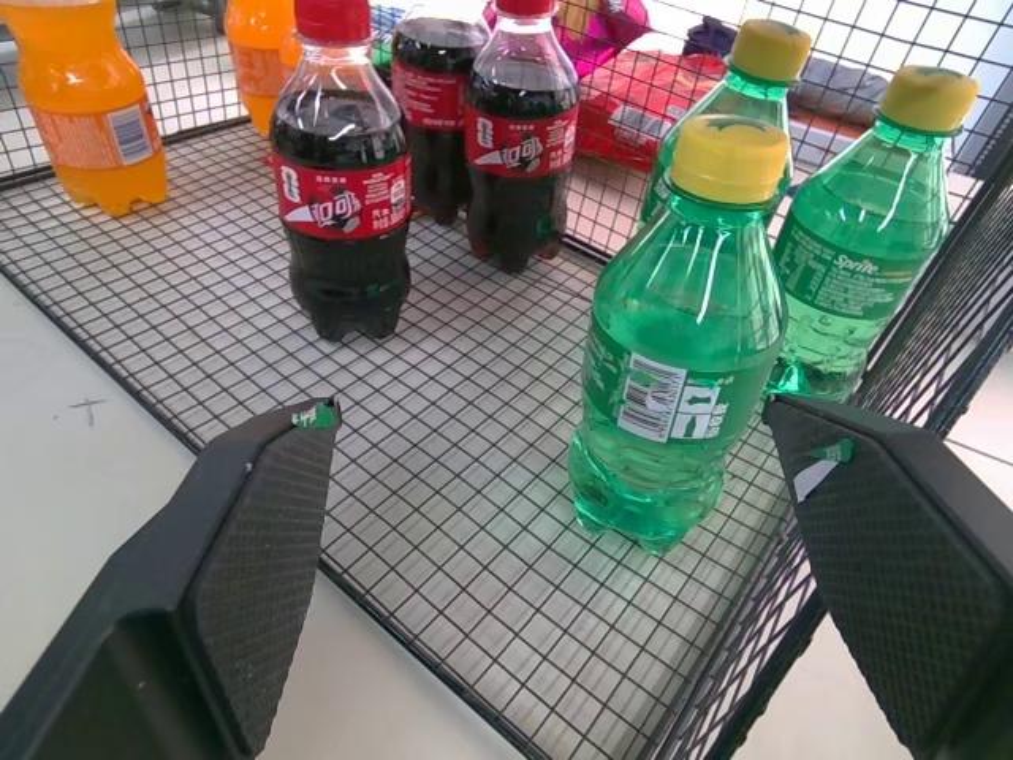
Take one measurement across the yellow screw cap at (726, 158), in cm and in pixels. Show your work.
Physical span ≈ 2.9 cm
Edge pixels: (674, 150), (783, 168)
Span in pixels = √((783 - 674)² + (168 - 150)²) = 110 px
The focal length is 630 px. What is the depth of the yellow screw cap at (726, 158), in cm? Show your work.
Depth = focal length × physical span / span in pixels = 630 × 2.9 / 110 = 16.6 cm
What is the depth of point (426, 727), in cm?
20.1
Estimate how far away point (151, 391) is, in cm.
29.0
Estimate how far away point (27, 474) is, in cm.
25.3
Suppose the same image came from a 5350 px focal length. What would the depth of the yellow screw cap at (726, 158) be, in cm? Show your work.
Depth = focal length × physical span / span in pixels = 5350 × 2.9 / 110 = 141.0 cm
